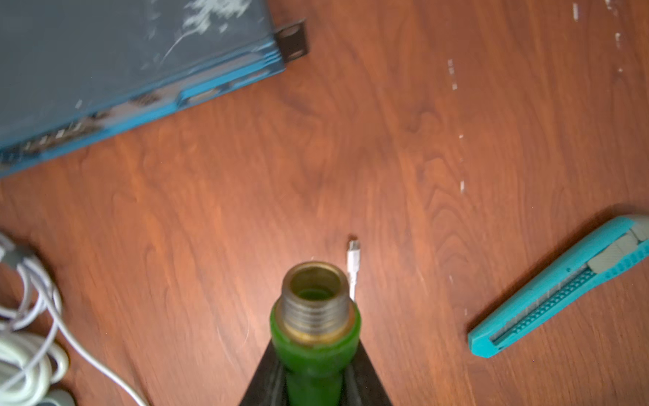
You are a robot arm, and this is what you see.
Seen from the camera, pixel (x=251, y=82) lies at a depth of 19.2 cm.
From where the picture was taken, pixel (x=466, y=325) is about 21.2 cm away.
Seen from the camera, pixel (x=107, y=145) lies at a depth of 20.4 cm.
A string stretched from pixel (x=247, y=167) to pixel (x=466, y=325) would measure 22.1 cm.
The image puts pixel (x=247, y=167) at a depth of 20.3 cm.
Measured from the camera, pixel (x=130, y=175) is 20.7 cm away.
